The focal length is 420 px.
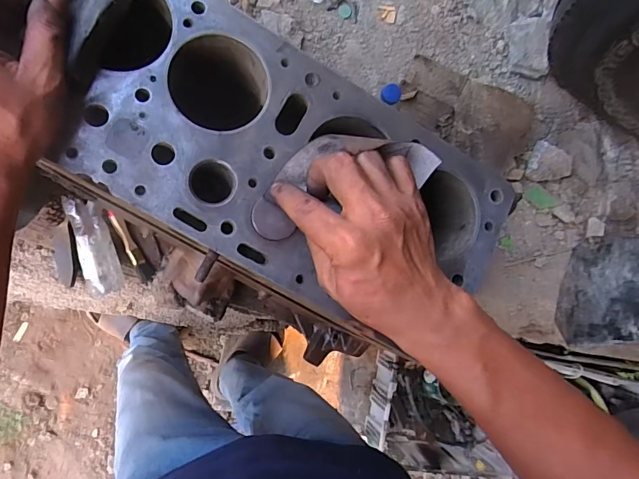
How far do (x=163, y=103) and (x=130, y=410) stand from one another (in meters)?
0.533

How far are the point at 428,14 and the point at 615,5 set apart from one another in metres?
0.346

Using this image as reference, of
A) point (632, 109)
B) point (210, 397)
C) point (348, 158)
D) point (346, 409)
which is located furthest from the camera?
point (346, 409)

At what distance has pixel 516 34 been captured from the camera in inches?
35.54

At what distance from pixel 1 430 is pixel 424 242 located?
4.623ft

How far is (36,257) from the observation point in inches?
30.35

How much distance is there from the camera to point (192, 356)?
1.287 meters

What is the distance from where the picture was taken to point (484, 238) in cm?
38.2

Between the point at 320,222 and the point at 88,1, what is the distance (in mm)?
226

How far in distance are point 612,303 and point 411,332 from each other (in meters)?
0.767

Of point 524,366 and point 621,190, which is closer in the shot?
point 524,366

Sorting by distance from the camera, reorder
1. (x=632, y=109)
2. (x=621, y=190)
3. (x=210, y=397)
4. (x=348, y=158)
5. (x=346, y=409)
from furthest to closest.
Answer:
(x=346, y=409)
(x=210, y=397)
(x=621, y=190)
(x=632, y=109)
(x=348, y=158)

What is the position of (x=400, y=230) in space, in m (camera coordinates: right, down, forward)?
(0.052, -0.006, 0.281)

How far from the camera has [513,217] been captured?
97.1cm

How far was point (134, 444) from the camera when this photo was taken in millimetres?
577

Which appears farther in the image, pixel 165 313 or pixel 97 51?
pixel 165 313

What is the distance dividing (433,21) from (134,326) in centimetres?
104.0

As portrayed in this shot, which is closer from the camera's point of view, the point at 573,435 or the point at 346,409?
the point at 573,435

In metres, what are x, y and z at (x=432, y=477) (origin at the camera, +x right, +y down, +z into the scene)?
(0.421, 0.902, 1.634)

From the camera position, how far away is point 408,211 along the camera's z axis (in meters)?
0.292

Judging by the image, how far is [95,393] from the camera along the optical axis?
4.003 ft

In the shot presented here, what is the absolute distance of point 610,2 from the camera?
66.1cm

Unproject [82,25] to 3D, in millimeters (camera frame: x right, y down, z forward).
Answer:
(-165, -148, 279)
